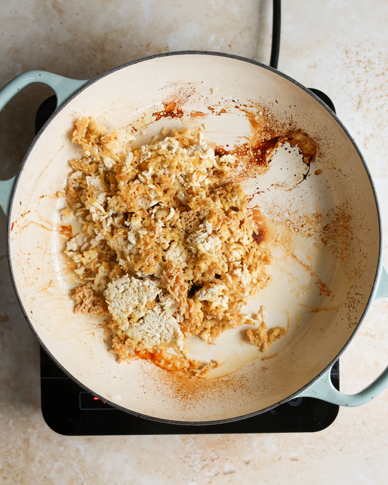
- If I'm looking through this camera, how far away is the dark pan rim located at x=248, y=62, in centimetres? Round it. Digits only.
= 36
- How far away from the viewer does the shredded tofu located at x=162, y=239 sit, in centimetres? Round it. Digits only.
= 37
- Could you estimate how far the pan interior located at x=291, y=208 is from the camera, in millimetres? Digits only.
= 397
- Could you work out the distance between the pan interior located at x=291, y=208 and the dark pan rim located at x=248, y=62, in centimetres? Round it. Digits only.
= 12
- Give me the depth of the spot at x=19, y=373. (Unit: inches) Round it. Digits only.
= 17
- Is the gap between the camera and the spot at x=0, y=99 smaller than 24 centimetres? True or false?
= False.
